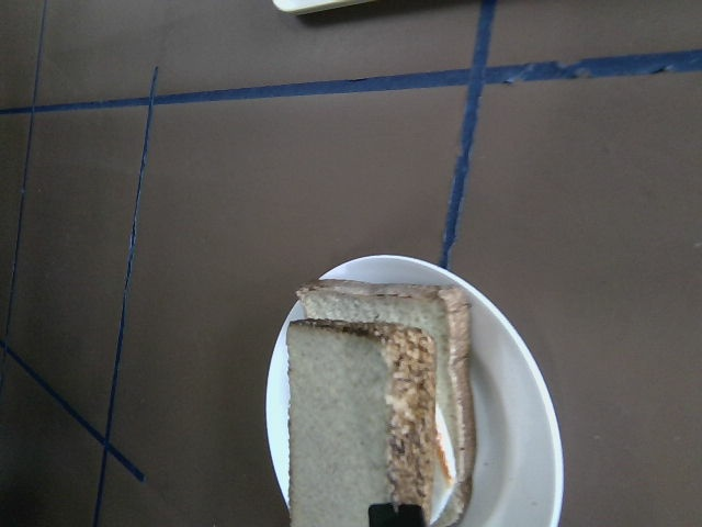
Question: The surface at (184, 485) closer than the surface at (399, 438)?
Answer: No

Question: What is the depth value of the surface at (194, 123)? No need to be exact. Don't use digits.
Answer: Twenty inches

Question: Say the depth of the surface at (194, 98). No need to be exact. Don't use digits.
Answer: Twenty inches

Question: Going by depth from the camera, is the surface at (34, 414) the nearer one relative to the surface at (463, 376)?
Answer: No

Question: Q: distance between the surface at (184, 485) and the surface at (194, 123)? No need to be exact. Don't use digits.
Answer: Fourteen inches

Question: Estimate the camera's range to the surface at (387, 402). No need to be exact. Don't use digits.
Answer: Six inches

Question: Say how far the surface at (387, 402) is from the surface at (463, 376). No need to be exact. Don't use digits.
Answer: Five inches

